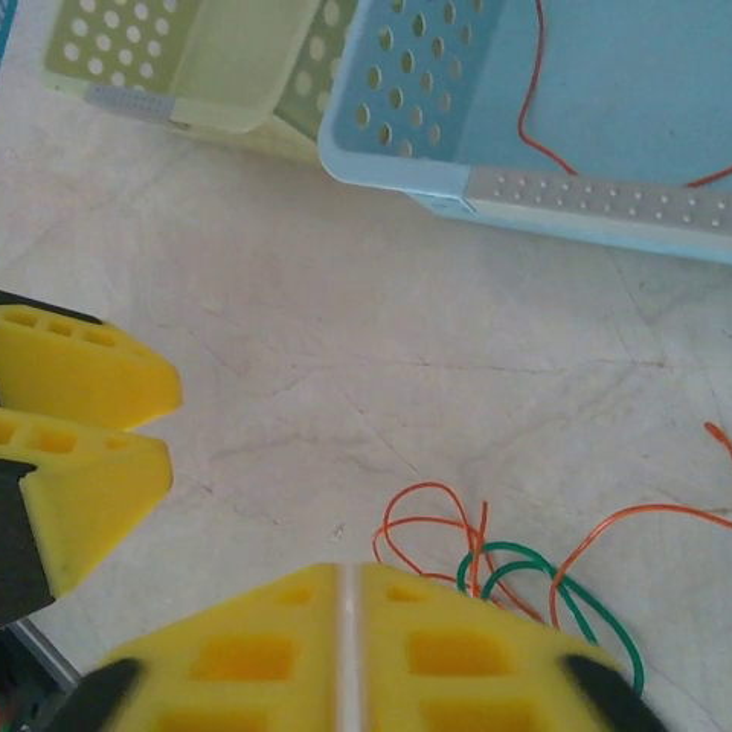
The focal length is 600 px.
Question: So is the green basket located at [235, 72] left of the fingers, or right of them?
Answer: Left

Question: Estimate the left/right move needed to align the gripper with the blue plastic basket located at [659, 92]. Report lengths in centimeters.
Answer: Right 12.1 centimeters

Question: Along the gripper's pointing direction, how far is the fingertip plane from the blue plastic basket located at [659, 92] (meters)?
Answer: 0.185 meters

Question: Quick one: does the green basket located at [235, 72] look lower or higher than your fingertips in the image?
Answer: Higher

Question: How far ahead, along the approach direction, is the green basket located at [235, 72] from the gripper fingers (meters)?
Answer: 0.346 meters

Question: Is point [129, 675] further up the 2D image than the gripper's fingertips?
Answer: No

